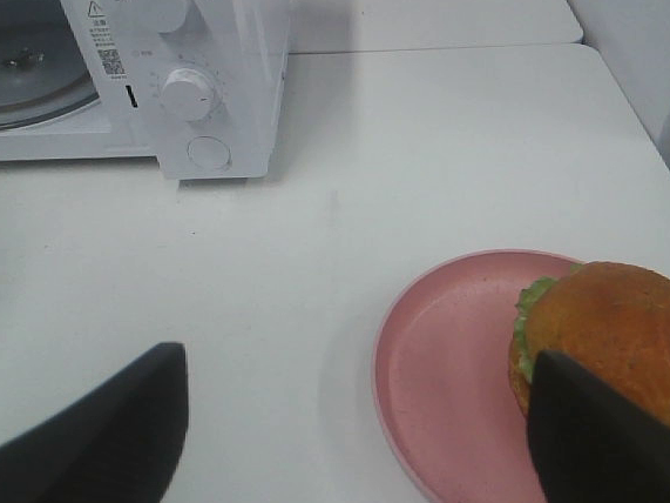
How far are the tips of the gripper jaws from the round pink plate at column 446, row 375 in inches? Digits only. 11.3
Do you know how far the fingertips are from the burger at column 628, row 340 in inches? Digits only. 8.8
